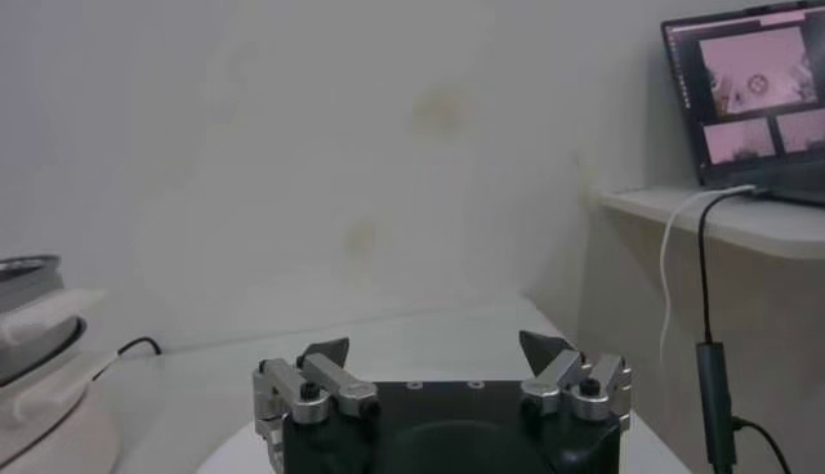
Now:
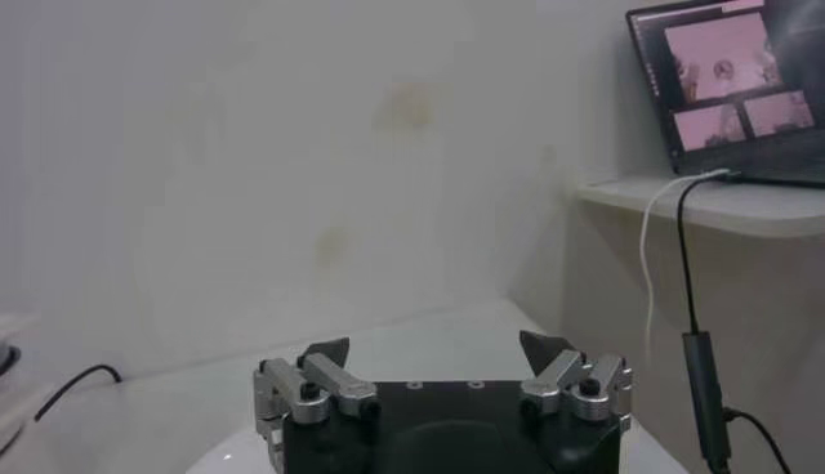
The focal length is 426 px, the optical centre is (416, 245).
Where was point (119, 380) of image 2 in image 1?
[159, 353]
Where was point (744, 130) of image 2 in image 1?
[774, 146]
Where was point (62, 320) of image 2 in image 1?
[110, 294]
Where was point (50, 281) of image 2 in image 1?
[102, 258]
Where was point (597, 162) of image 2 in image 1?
[623, 170]
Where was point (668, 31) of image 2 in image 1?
[703, 43]
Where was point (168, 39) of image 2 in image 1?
[218, 36]
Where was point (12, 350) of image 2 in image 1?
[79, 322]
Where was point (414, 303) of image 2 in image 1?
[436, 297]
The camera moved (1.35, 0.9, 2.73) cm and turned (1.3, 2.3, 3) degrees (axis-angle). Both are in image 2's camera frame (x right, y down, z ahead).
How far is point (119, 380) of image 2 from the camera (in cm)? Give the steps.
Match in image 1: (159, 353)
Lens distortion: small
Without the rotation = (159, 353) rotated by (-1.3, -2.3, -3) degrees = (140, 380)
Parallax in x = 140 - 119 = 21 px
Pixels from centre = 140 - 416 = -276 px
Depth = (focal length · move right - pixels from centre · move ahead) / parallax = (426 · 1.35 - (-276) · 2.73) / 21 = (575.1 - (-753.48)) / 21 = 1328.58 / 21 = 63.3 cm
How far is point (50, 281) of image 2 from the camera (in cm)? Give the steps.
Match in image 1: (102, 258)
Lens distortion: small
Without the rotation = (102, 258) rotated by (-1.3, -2.3, -3) degrees = (76, 286)
Parallax in x = 76 - 50 = 26 px
Pixels from centre = 76 - 416 = -340 px
Depth = (focal length · move right - pixels from centre · move ahead) / parallax = (426 · 1.35 - (-340) · 2.73) / 26 = (575.1 - (-928.2)) / 26 = 1503.3 / 26 = 57.8 cm
